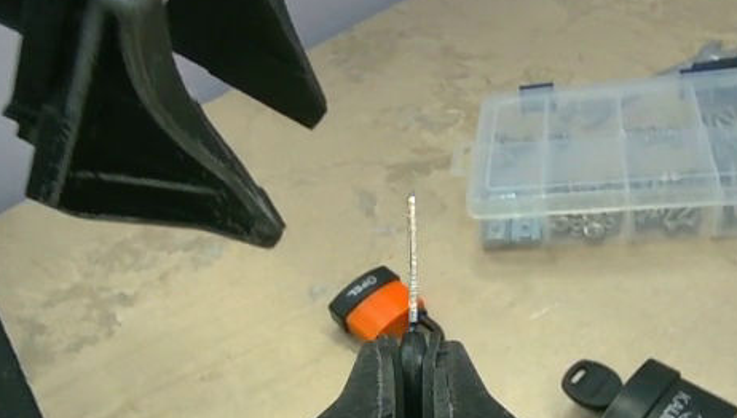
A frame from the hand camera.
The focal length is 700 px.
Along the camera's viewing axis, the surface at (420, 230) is 0.490 meters out.
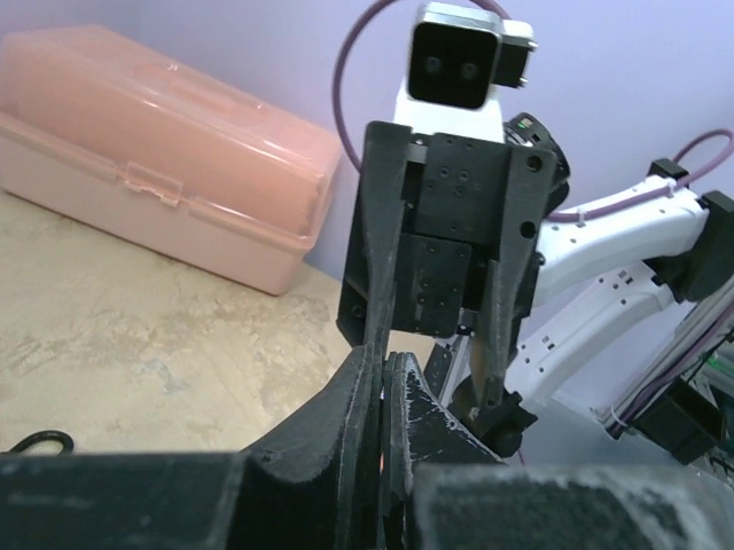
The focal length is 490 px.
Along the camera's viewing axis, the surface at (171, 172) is 0.647 meters out.
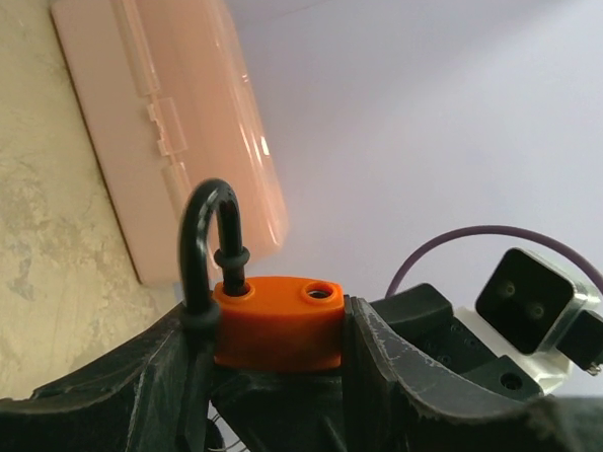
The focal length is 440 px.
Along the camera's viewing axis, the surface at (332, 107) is 0.804 meters out.
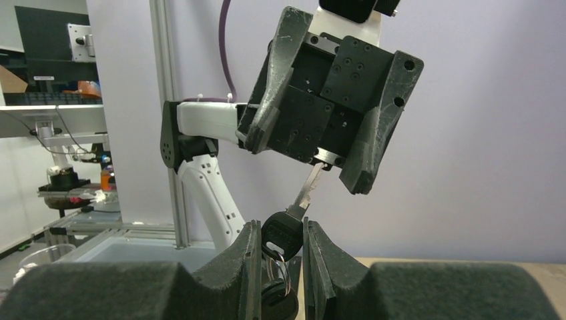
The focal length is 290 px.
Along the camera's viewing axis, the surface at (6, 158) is 2.252 meters out.
